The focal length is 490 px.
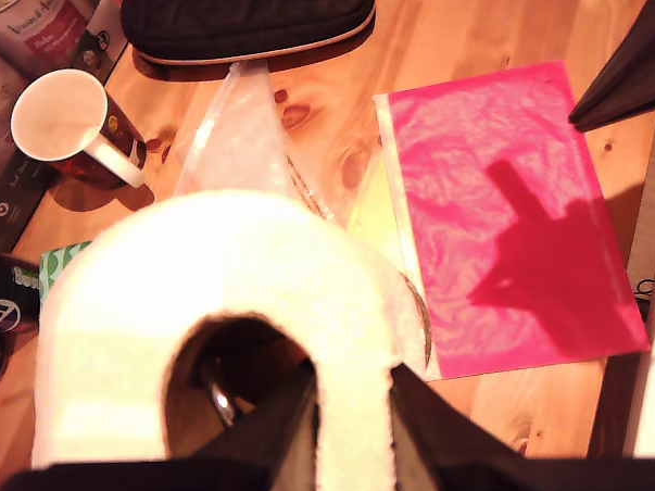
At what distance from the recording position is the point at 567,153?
0.420 metres

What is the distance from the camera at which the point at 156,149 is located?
0.474 meters

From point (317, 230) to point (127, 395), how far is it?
0.051 metres

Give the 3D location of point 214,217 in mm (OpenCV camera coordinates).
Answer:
(-25, -6, 109)

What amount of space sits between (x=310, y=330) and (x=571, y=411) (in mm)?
343

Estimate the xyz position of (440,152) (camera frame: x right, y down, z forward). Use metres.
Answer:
(0.100, -0.082, 0.436)

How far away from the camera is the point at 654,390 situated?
14.02 inches

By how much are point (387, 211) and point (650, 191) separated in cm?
21.5

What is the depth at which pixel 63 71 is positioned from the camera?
1.352 feet

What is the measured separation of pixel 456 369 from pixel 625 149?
235 mm

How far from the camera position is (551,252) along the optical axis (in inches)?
15.73

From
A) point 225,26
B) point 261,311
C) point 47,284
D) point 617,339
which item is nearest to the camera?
point 261,311

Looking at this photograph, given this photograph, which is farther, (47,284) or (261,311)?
(47,284)

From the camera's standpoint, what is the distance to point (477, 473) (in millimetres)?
61

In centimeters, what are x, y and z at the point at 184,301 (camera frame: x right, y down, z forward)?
(-3.0, 1.2, 10.2)

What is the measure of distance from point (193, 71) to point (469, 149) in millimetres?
277

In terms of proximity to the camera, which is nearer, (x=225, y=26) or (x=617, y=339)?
(x=617, y=339)

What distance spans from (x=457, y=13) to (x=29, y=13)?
14.63 inches

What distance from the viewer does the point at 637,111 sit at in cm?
20.9

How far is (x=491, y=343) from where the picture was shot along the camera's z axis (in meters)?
0.386

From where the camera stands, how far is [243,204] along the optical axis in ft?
0.363

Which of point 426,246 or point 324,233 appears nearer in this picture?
point 324,233

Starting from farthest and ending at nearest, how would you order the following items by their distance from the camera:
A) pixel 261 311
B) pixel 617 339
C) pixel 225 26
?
1. pixel 225 26
2. pixel 617 339
3. pixel 261 311
